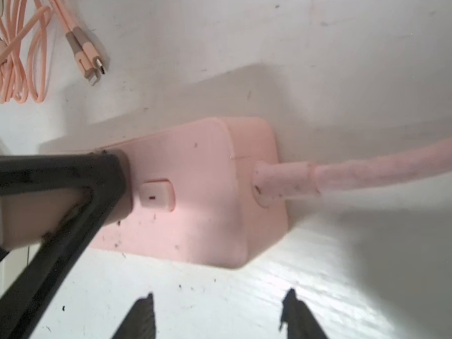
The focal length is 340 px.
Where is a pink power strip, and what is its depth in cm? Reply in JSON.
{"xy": [199, 219], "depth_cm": 10.9}
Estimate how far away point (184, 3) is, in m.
0.147
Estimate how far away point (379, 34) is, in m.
0.095
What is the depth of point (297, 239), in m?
0.118
